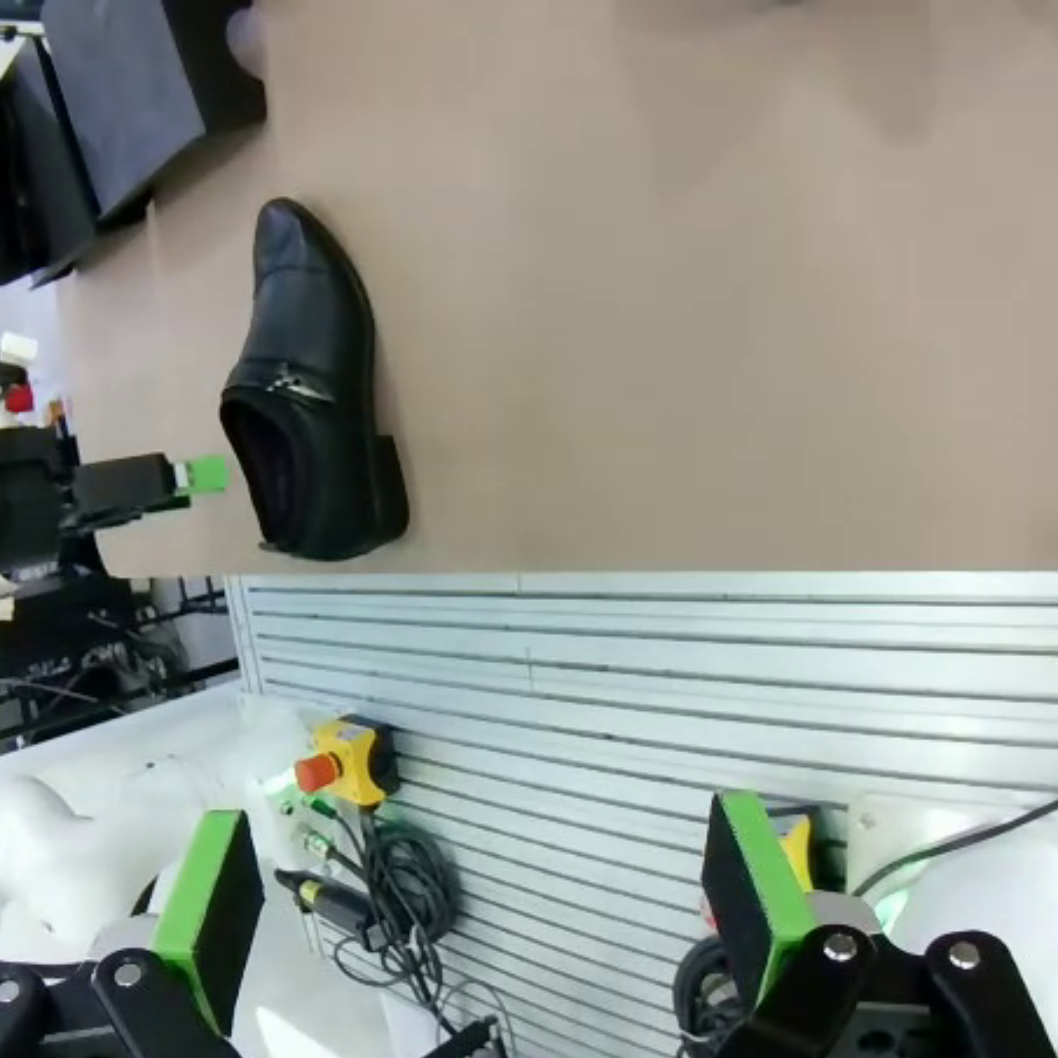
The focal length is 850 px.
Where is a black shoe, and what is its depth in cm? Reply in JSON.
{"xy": [298, 396], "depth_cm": 53.7}
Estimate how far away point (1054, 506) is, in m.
0.301
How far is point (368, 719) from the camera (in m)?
0.936
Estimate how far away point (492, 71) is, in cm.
44.9
